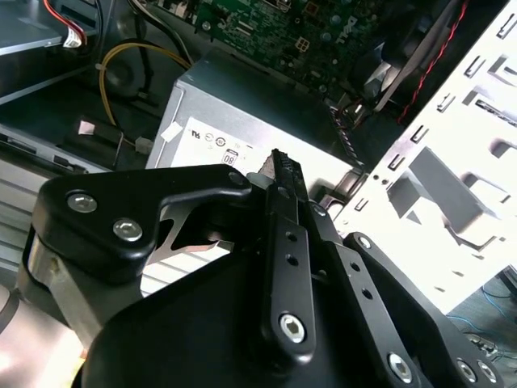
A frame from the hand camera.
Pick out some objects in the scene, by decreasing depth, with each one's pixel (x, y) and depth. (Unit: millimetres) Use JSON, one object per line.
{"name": "black cable", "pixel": [148, 71], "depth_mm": 339}
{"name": "green motherboard", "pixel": [314, 44], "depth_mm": 308}
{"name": "black cable", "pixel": [100, 25], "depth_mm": 307}
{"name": "black cable", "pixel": [178, 44], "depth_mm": 305}
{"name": "yellow cable", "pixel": [119, 48], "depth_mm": 284}
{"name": "silver power supply unit", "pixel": [222, 109], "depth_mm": 205}

